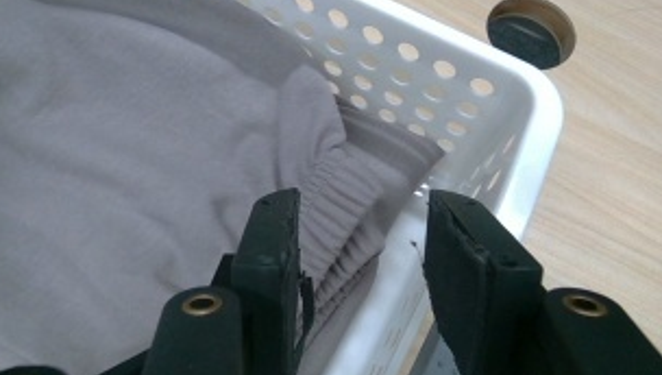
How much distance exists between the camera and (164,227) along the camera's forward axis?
204 mm

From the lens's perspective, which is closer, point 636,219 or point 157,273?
point 157,273

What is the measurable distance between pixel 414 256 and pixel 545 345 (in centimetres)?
15.3

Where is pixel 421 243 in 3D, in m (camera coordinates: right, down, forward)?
(0.042, 0.026, 0.223)

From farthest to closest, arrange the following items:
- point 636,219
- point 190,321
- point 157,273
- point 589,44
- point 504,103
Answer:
point 589,44
point 636,219
point 157,273
point 504,103
point 190,321

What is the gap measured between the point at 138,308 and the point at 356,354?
9.6 cm

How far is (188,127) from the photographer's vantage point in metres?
0.22

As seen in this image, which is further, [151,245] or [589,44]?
[589,44]

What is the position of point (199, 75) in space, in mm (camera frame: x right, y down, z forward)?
(-62, -53, 222)

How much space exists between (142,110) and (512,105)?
6.38 inches

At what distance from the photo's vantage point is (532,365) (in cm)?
7.4

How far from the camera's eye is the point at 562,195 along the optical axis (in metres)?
0.23

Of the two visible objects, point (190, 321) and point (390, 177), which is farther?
point (390, 177)

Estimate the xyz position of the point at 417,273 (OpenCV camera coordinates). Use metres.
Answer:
(0.040, 0.040, 0.219)

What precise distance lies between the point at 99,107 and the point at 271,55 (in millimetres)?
86

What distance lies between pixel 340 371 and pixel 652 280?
0.490 feet

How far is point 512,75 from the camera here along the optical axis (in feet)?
0.53

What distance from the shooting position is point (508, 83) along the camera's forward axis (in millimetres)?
166

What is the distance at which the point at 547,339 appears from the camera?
6.8 centimetres

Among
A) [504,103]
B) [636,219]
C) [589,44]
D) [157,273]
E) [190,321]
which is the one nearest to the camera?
[190,321]

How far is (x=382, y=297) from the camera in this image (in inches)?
8.51

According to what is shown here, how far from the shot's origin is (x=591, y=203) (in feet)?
0.75

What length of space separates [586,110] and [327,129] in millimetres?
140
